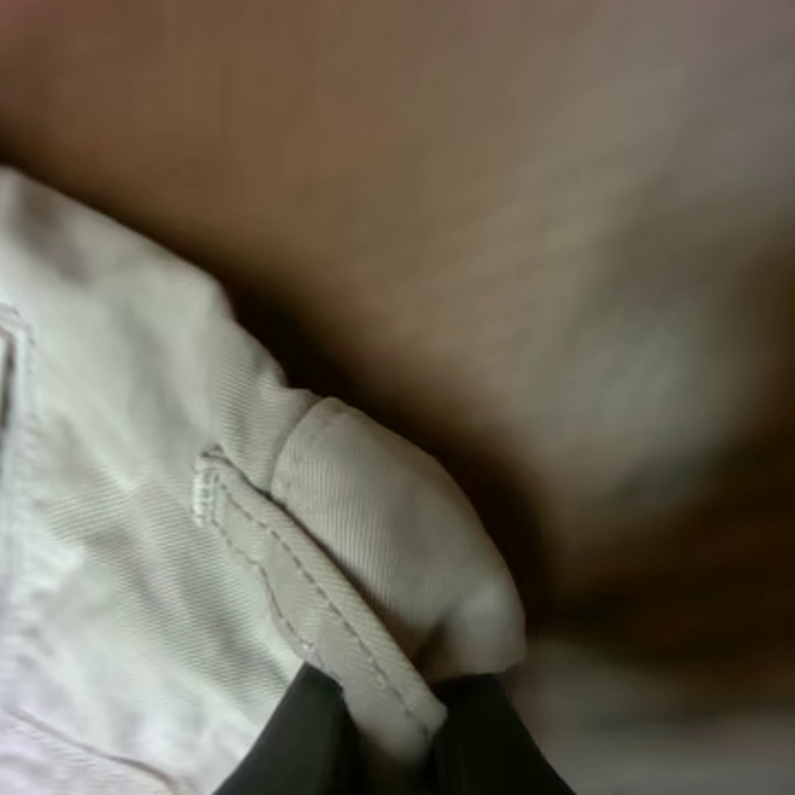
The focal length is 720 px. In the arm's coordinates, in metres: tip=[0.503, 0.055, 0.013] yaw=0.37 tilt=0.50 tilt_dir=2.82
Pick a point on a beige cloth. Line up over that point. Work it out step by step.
Beige cloth: at (102, 528)
Where the gripper would land: (438, 606)
Error right in the image ≈ -0.068 m
Error up in the image ≈ 0.004 m
Image right, in the arm's axes = (cos(yaw), sin(yaw)) = (cos(0.37), sin(0.37)) = (0.932, 0.362)
Image up, in the arm's axes = (-sin(yaw), cos(yaw)) = (-0.362, 0.932)
Move = error right * image right + error up * image up = -0.068 * (0.932, 0.362) + 0.004 * (-0.362, 0.932) = (-0.065, -0.021) m
New position = tip + move = (0.503, 0.055) + (-0.065, -0.021) = (0.438, 0.034) m
Length of the move = sqrt((-0.065)^2 + (-0.021)^2) = 0.068 m
Lined up already (within 0.02 m)? 0.068 >= 0.02, so no
